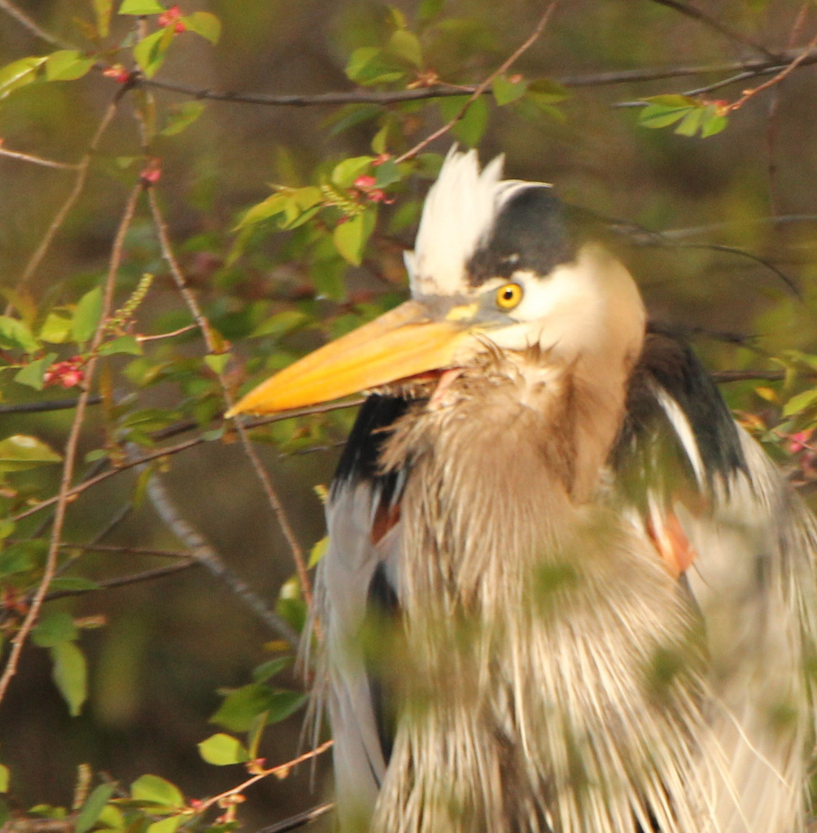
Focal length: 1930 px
**Grasp planning: width of the green leaf seen at column 70, row 674?**
1.9 cm.

**Please report the distance between the lens and the green leaf seen at column 70, row 674.**
105.4 cm.

